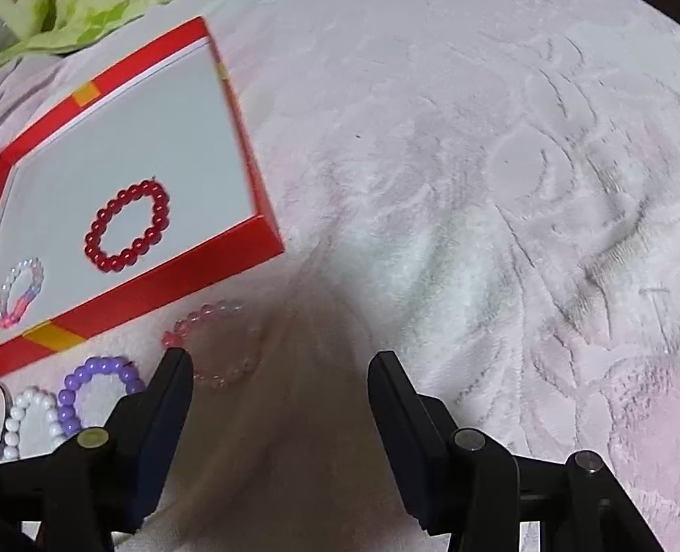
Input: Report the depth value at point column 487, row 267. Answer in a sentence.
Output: The image puts point column 487, row 267 at a depth of 17.2 centimeters.
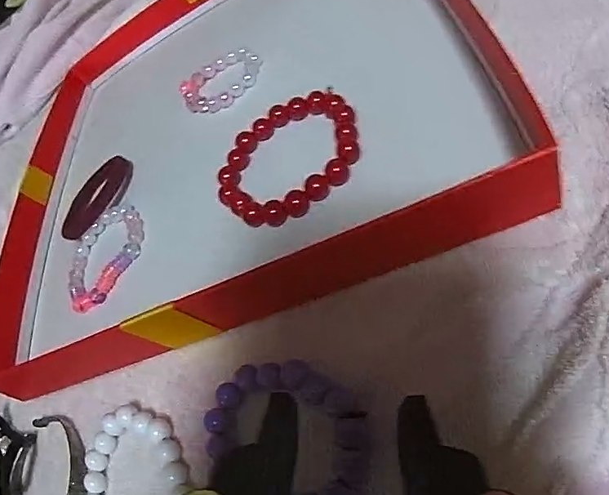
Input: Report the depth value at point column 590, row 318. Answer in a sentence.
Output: The image puts point column 590, row 318 at a depth of 11.8 centimeters.
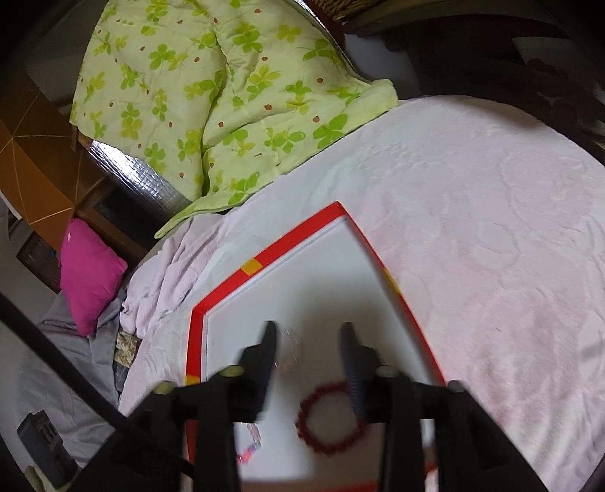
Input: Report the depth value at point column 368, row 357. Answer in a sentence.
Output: The image puts point column 368, row 357 at a depth of 8.7 centimeters.
